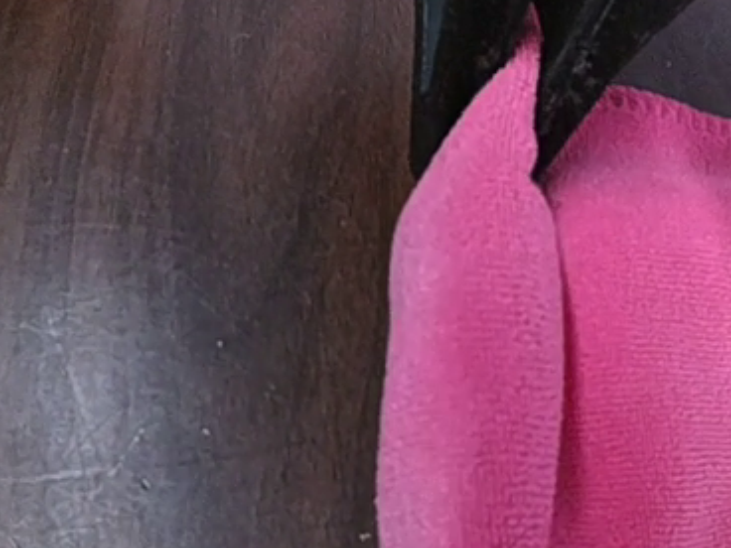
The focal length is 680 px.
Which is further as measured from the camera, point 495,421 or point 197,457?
point 197,457

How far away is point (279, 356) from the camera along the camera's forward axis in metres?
0.120

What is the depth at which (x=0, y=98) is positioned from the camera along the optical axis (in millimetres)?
143

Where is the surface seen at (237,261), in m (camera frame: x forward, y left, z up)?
(0.128, 0.024, 0.003)

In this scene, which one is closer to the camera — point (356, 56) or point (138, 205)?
point (138, 205)

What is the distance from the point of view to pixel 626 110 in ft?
0.473

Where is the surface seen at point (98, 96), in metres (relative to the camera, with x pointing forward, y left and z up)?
(0.144, 0.062, 0.041)

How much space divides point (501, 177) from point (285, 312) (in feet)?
0.160

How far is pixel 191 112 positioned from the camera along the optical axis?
0.143m

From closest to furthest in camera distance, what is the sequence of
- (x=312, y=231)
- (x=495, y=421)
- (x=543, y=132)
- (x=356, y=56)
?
(x=495, y=421)
(x=543, y=132)
(x=312, y=231)
(x=356, y=56)

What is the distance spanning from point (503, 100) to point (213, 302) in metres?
0.063

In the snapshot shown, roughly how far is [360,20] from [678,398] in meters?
0.114

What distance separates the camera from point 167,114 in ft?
0.468

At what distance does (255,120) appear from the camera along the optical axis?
0.143 metres

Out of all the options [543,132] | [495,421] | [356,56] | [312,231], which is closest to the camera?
[495,421]

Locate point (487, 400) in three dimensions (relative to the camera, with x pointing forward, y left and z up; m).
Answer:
(0.084, -0.015, -0.016)

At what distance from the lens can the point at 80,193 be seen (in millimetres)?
132

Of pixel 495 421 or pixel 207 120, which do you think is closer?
pixel 495 421

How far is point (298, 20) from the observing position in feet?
0.521

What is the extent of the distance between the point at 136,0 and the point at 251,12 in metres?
0.031

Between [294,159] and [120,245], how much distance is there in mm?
40

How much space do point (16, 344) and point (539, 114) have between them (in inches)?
4.03

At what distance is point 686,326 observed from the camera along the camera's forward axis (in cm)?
11.8
